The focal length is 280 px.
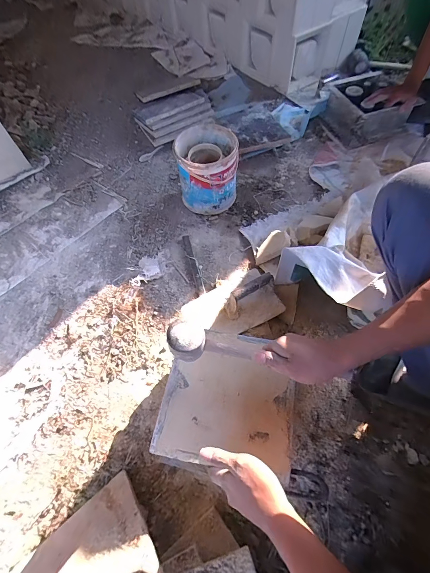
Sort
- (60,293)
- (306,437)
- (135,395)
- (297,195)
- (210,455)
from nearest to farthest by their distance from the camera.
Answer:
(210,455) → (306,437) → (135,395) → (60,293) → (297,195)

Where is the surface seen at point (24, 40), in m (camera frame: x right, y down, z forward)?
(-1.066, -1.375, 1.585)

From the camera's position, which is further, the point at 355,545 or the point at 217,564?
the point at 355,545

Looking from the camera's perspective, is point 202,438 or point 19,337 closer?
point 202,438

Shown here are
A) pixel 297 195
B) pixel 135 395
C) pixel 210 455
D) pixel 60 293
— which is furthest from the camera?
pixel 297 195

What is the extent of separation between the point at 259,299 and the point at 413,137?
0.950m

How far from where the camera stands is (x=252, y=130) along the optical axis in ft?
3.313

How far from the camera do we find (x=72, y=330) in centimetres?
72.3

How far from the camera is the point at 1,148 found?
101.6 cm

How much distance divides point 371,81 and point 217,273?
99.8 cm

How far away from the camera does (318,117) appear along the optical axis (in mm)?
1096

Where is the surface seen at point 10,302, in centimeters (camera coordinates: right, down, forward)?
(-57.1, 4.5, 79.5)

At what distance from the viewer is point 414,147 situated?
1053 millimetres

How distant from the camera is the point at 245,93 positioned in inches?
48.29

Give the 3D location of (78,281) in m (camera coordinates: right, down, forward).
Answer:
(-0.387, -0.013, 0.807)

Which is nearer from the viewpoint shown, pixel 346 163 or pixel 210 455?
pixel 210 455

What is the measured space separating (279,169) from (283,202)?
0.174 metres

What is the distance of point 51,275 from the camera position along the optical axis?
828 mm

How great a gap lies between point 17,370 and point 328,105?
1.320m

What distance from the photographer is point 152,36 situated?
147.4 cm

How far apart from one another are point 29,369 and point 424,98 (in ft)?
4.917

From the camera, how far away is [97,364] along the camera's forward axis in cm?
68.3

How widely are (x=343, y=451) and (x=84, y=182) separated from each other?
1115mm
